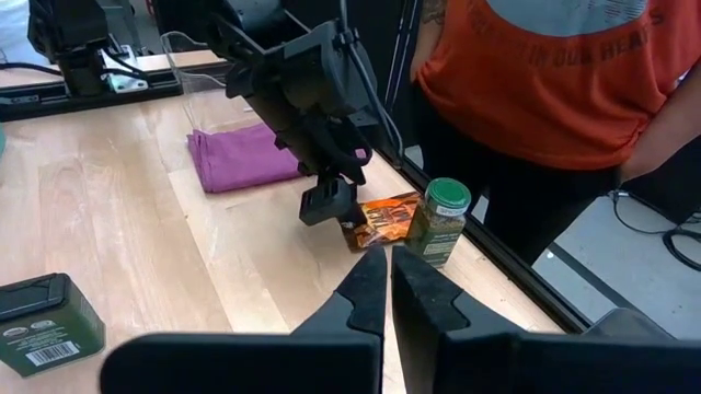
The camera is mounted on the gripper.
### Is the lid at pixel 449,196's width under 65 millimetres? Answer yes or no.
yes

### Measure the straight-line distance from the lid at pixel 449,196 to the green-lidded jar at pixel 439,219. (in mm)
25 millimetres

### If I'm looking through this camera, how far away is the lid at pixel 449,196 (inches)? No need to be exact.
14 inches

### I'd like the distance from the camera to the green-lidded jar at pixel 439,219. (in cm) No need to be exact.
36 centimetres

